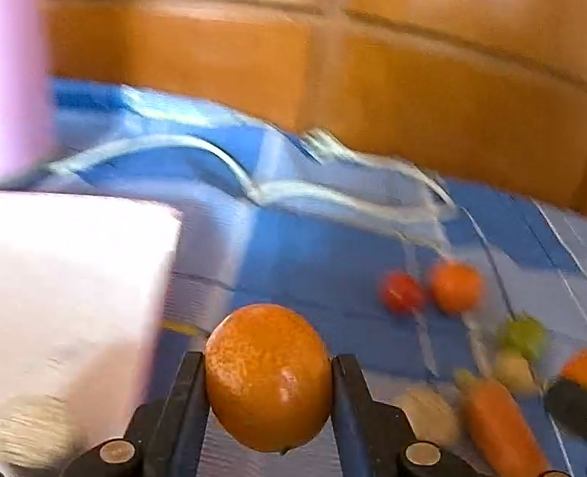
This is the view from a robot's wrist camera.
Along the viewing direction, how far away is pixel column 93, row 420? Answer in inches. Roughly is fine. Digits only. 7
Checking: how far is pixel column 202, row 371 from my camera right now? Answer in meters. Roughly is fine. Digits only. 0.11
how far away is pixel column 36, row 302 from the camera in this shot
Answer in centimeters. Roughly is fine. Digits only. 23
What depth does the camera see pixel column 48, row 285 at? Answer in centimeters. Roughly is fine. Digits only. 25
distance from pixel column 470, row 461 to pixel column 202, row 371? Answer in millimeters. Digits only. 162
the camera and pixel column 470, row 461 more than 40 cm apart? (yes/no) No
